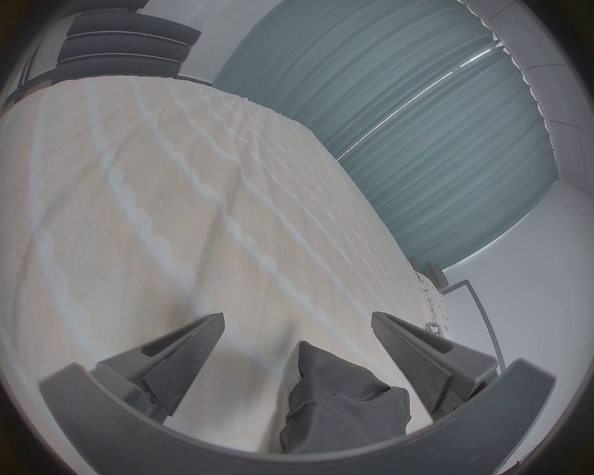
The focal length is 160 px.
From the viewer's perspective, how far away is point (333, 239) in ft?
1.02

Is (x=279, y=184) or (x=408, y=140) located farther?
(x=408, y=140)

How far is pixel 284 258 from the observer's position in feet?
0.62

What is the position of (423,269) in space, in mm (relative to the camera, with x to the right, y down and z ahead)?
(1518, 384, 1584)

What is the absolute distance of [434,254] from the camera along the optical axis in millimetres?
1441

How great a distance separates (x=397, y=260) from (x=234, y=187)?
873 mm

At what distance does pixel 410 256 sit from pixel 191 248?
200.4cm

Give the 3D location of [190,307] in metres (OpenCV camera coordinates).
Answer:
(-0.073, 0.049, 0.093)

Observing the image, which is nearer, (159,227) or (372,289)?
(159,227)

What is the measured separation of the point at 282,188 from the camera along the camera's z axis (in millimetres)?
273

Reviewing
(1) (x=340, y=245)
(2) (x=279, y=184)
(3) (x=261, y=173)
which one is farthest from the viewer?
(1) (x=340, y=245)

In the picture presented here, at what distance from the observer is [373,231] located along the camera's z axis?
656 mm

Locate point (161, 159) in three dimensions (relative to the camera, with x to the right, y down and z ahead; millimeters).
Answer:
(-140, -81, 126)

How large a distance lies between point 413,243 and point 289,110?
1812mm

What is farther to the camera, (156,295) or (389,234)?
(389,234)

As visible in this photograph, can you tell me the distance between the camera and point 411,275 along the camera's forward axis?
969 millimetres

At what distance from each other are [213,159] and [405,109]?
5.154ft

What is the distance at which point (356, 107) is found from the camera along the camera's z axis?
1064 millimetres

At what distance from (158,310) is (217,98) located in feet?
1.48

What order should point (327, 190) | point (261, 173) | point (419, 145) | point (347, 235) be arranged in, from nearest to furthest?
point (261, 173) → point (347, 235) → point (327, 190) → point (419, 145)

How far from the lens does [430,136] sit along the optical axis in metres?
0.96

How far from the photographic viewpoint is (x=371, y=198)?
55.72 inches

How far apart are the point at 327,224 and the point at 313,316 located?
0.669 ft
